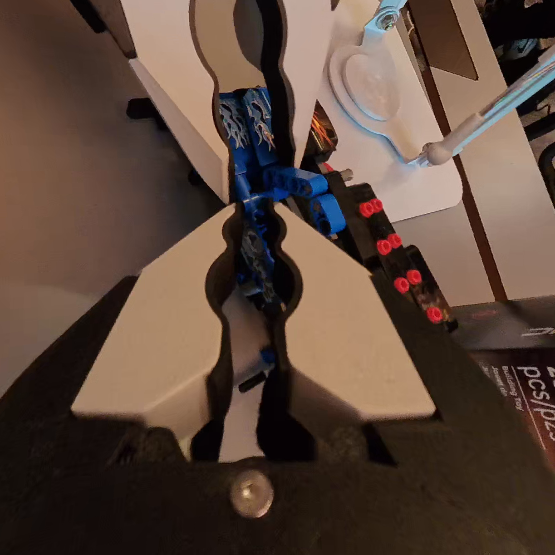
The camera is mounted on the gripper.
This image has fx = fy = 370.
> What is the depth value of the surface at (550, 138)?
roughly 2046 mm
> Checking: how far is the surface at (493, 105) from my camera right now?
roughly 215 mm
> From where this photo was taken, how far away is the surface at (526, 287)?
roughly 366 mm
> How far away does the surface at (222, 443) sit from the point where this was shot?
roughly 186 mm
